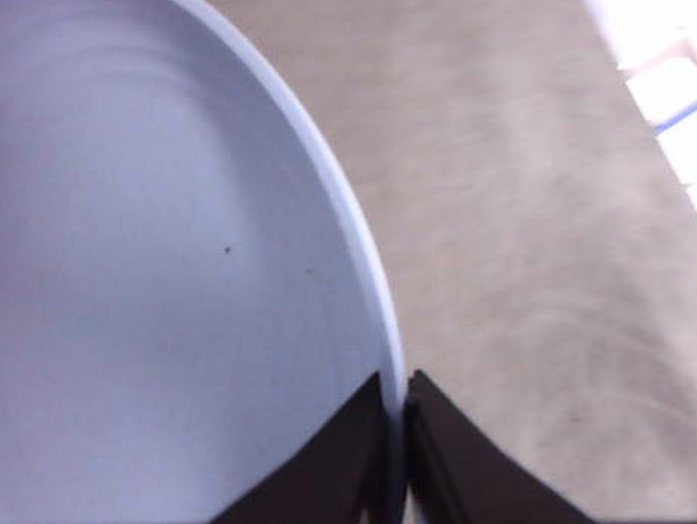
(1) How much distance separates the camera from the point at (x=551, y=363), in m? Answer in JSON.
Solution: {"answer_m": 0.647}
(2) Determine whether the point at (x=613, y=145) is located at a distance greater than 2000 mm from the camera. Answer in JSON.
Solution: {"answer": false}
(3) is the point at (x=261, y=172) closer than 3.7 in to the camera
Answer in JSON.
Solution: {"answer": false}
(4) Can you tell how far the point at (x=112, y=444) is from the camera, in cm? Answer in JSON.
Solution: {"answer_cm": 18.7}
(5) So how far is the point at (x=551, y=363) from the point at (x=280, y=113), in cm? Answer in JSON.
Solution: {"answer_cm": 55.4}
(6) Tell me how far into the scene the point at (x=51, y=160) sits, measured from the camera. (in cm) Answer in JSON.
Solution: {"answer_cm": 18.7}
